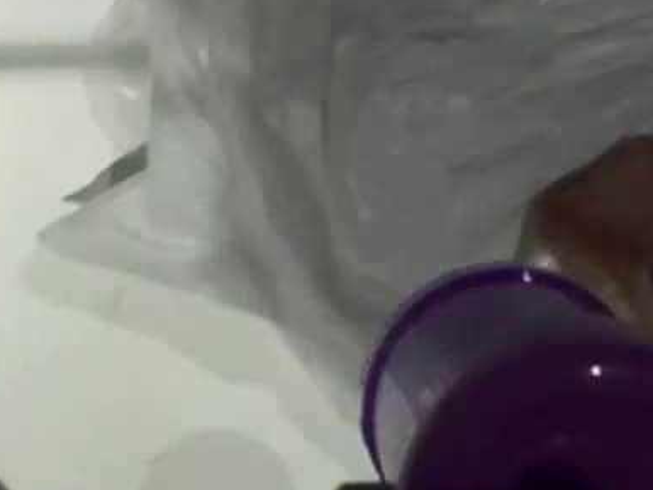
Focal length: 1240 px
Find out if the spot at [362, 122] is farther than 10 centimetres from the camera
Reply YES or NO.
YES
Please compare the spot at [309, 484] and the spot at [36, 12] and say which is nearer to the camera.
spot at [36, 12]
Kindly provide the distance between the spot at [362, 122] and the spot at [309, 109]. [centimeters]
2.2
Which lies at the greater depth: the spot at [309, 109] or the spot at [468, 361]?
spot at [309, 109]
